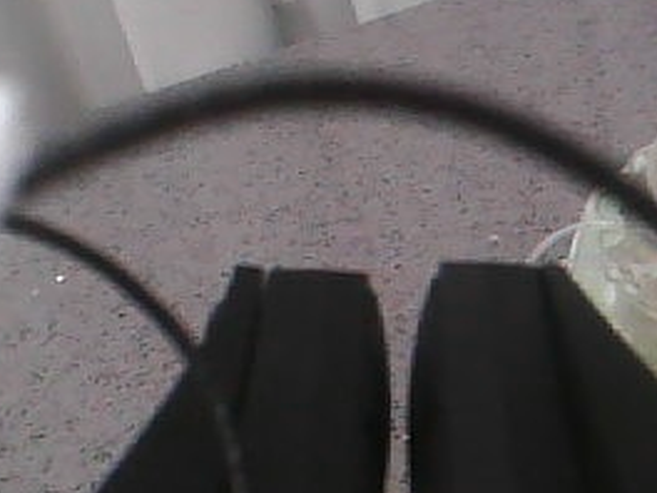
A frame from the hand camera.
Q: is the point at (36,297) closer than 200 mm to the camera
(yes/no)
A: No.
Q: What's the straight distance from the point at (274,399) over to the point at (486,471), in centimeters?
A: 1.7 cm.
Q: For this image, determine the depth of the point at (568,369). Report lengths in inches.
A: 3.9 in.
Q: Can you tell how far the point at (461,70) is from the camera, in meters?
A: 0.607 m.
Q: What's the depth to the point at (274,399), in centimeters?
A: 9.6 cm.
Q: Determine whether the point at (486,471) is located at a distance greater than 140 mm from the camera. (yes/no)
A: No.
